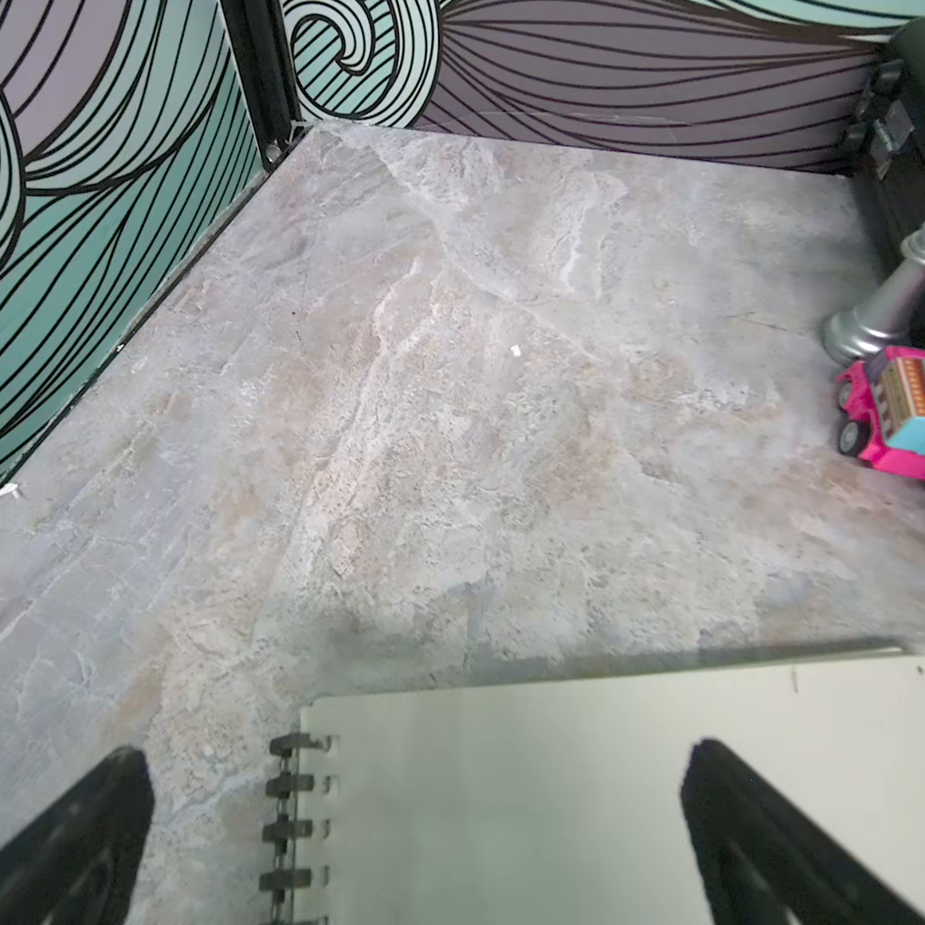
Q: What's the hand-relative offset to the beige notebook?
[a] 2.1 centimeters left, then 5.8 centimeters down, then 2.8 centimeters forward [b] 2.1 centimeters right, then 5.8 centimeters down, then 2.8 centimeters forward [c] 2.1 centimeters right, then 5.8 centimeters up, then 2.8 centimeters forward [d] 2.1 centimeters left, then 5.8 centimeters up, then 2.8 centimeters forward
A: [b]
